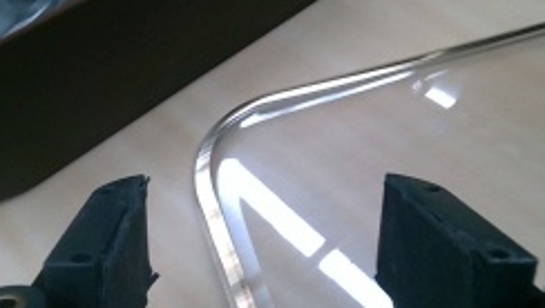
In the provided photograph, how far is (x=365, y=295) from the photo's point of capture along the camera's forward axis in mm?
159

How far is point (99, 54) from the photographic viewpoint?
154 millimetres

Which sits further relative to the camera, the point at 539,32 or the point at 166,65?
the point at 539,32

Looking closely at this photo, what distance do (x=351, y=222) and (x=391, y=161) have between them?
0.03 metres

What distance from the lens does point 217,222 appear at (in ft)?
0.56

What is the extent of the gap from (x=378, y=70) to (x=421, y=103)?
0.02 metres

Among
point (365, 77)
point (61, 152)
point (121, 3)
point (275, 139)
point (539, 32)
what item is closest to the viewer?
point (121, 3)

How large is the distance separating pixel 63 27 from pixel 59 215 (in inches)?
2.65

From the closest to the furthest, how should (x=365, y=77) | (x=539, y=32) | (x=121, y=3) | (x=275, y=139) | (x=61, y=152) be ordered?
1. (x=121, y=3)
2. (x=61, y=152)
3. (x=275, y=139)
4. (x=365, y=77)
5. (x=539, y=32)

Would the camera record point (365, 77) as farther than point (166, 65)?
Yes

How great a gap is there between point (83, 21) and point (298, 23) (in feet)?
0.38

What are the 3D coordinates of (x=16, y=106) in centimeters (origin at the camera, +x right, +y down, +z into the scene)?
(-7.7, -1.5, 14.0)

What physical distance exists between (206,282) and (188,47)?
90 mm

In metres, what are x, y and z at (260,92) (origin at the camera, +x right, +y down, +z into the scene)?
(-0.006, -0.026, 0.206)

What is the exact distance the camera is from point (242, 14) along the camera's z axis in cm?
20.1

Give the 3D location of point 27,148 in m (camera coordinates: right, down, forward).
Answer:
(-0.082, -0.002, 0.155)

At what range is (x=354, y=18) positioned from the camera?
237 mm

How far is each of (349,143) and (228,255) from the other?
6.6 centimetres

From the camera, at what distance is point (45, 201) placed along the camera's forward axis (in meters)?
0.17

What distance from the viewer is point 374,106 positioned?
0.21 meters

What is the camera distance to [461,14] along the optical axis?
9.57 inches

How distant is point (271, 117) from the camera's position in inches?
7.83

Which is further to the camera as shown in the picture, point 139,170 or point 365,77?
point 365,77
